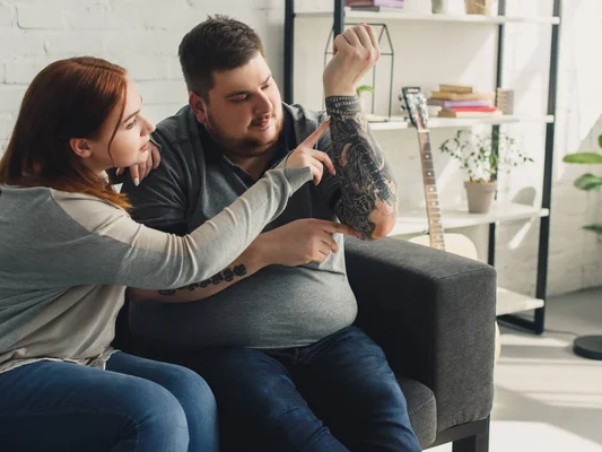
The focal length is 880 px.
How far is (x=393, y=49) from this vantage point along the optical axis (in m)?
3.26

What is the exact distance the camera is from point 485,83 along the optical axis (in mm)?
3579

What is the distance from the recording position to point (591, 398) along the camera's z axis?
2.84 meters

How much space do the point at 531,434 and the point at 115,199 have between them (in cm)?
158

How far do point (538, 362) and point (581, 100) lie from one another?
51.6 inches

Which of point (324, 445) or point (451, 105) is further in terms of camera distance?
point (451, 105)

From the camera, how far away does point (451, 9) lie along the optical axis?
3368 mm

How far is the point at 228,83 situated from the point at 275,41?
122cm

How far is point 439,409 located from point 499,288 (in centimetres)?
176

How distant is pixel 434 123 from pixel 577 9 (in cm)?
118

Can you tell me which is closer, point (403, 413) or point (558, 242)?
point (403, 413)

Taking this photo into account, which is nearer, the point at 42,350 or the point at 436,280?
the point at 42,350

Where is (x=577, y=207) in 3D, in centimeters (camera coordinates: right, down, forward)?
(127, -9, 400)

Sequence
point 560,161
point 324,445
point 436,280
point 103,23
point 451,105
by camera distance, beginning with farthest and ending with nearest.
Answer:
point 560,161, point 451,105, point 103,23, point 436,280, point 324,445

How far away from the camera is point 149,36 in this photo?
2688 mm

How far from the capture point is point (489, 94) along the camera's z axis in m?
3.23

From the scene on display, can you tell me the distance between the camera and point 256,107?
1.80 meters

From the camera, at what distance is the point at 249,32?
1798 mm

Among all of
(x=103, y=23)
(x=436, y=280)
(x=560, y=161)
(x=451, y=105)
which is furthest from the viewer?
(x=560, y=161)

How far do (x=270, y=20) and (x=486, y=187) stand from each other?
104cm

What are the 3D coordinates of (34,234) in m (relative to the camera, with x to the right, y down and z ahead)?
(-0.45, 0.01, 1.49)

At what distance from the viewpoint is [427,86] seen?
3370 millimetres

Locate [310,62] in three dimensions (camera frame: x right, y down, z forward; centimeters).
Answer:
(3, -57, 306)
